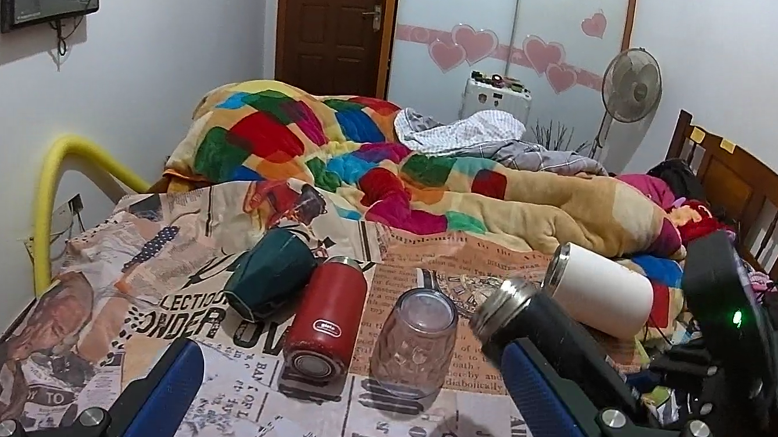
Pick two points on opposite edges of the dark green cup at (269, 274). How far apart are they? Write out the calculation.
True size ≈ 6.5 cm
Opposite edges: (247, 253), (294, 298)
Size in the image = sqrt((294 - 247)^2 + (298 - 253)^2) = 65 px
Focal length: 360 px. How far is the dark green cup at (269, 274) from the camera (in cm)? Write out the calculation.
Distance = focal length * true size / size in the image = 360 * 6.5 / 65 = 36.0 cm
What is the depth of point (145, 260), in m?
0.512
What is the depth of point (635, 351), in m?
0.328
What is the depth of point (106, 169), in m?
1.155
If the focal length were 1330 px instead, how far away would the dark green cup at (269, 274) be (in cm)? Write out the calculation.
Distance = focal length * true size / size in the image = 1330 * 6.5 / 65 = 133.0 cm
